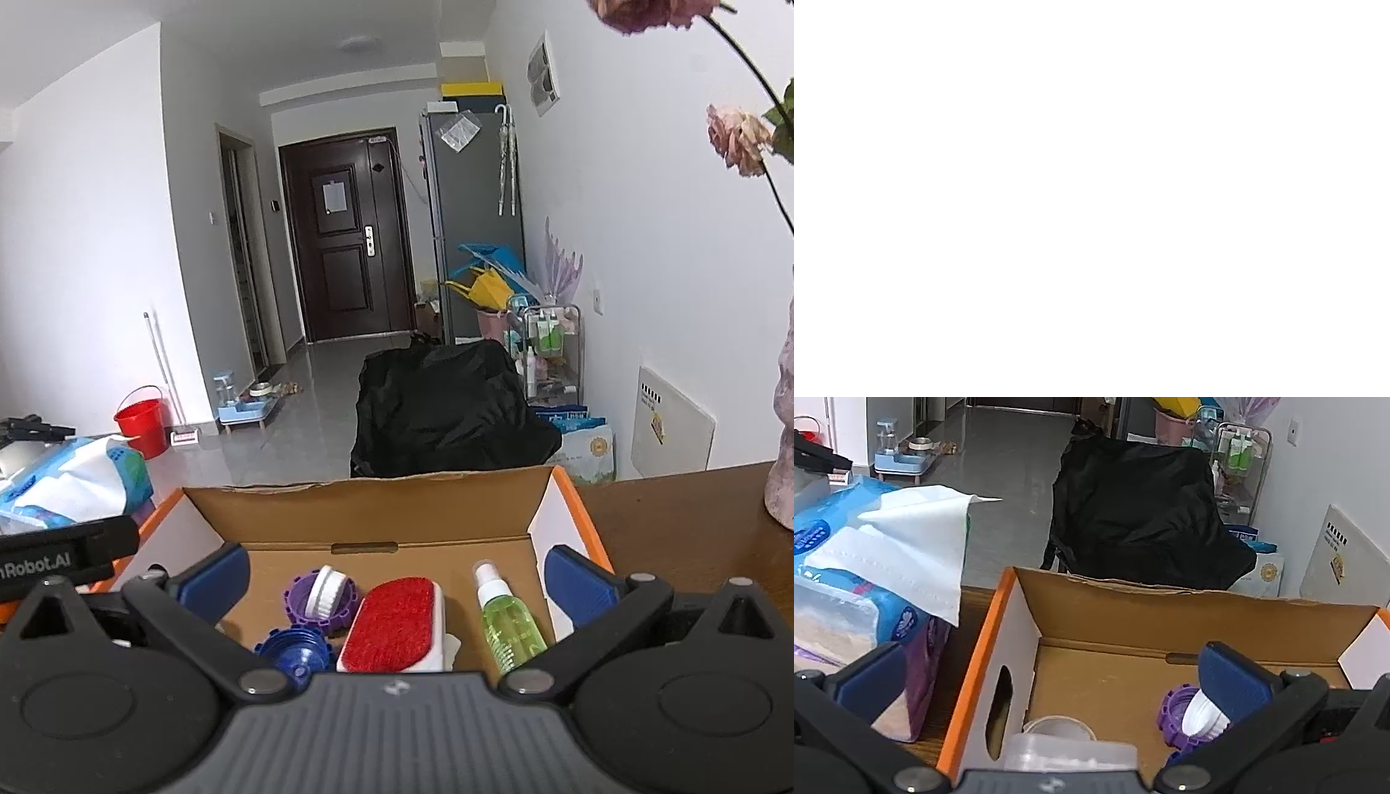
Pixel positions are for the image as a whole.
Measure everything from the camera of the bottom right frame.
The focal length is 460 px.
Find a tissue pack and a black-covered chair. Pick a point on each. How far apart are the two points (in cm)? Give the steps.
Tissue pack: pixel (853, 566), depth ≈ 22.7 cm
Black-covered chair: pixel (1142, 512), depth ≈ 137.3 cm
Offset in the image plane ≈ 38.2 cm
Depth offset = 137.3 − 22.7 = 114.6 cm
Total distance = √(offset in the image plane² + depth offset²) = √(38.2² + 114.6²) = 120.8 cm
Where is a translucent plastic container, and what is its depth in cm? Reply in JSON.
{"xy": [1069, 753], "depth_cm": 20.0}
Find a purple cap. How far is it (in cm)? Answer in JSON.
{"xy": [1173, 707], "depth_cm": 28.4}
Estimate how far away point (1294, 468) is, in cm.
153.4
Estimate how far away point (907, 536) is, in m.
0.273
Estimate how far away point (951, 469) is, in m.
2.852
